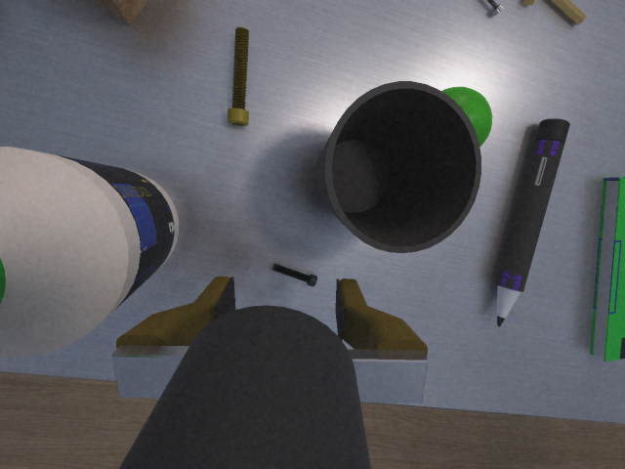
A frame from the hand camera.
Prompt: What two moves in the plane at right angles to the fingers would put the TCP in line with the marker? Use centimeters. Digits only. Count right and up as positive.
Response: [16.3, 2.1]

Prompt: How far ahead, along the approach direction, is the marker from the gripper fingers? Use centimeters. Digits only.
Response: 8.2

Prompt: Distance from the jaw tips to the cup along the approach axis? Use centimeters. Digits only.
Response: 6.4

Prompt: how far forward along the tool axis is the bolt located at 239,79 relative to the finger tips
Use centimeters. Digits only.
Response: 6.1

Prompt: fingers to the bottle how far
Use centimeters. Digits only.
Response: 9.3

